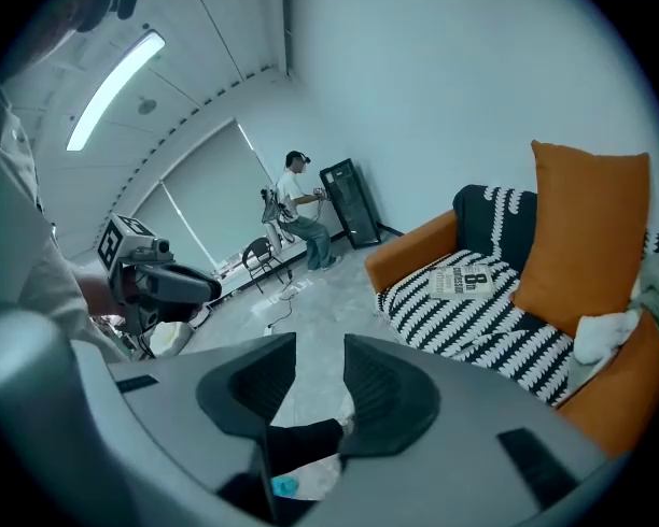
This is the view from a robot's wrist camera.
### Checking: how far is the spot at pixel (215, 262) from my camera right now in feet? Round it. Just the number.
8

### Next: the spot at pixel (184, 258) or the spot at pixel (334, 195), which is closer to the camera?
spot at pixel (334, 195)

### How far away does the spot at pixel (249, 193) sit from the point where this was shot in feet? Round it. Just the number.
7

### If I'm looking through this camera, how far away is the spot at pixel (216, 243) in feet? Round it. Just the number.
8

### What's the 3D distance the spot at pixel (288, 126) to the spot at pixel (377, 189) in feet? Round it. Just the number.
5

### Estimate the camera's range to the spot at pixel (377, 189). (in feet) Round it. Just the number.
5

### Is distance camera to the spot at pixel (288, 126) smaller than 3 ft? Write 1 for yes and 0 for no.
0

